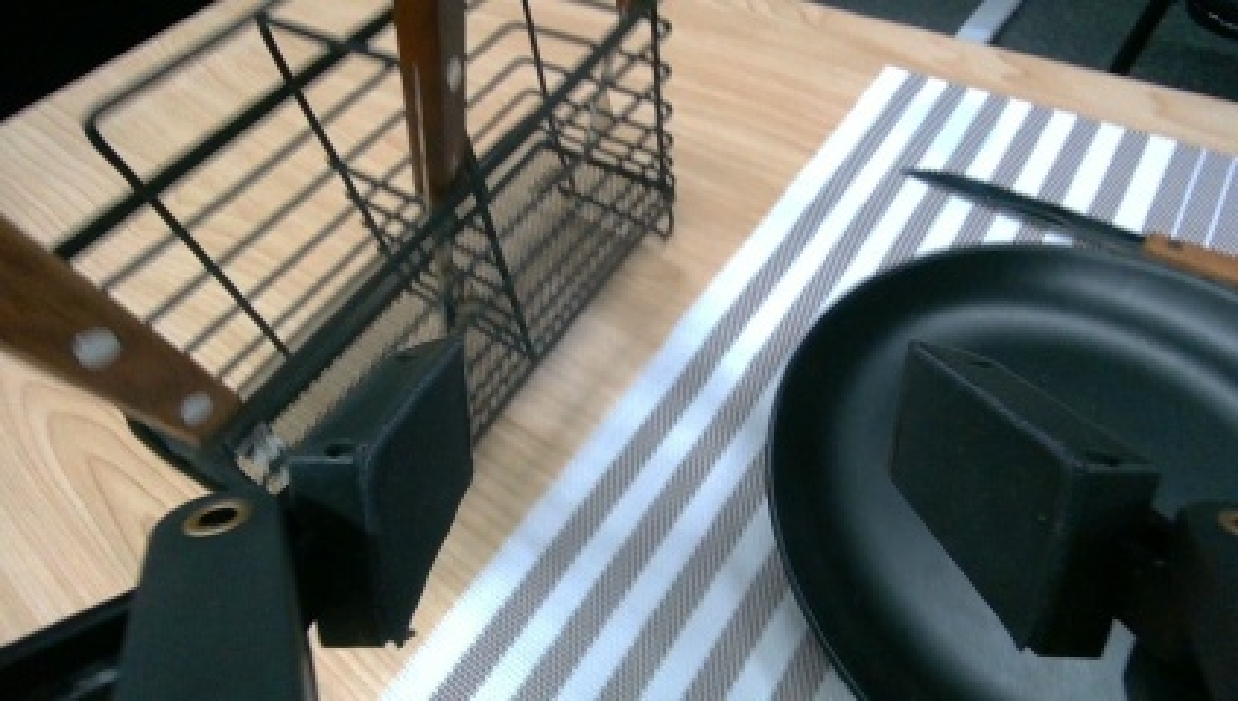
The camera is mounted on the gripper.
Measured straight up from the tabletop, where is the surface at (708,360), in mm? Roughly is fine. Its height is 0 millimetres.
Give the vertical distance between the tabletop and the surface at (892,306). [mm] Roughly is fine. It's 20 millimetres up.
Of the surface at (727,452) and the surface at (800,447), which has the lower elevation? It's the surface at (727,452).
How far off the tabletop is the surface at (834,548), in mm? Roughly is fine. Its height is 16 millimetres.
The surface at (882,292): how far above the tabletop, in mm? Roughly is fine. It's 25 millimetres up.
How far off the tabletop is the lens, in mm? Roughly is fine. It's 234 millimetres up.
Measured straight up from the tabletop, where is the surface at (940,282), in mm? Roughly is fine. It's 21 millimetres up.
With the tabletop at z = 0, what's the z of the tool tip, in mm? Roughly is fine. I'd estimate 135 millimetres.
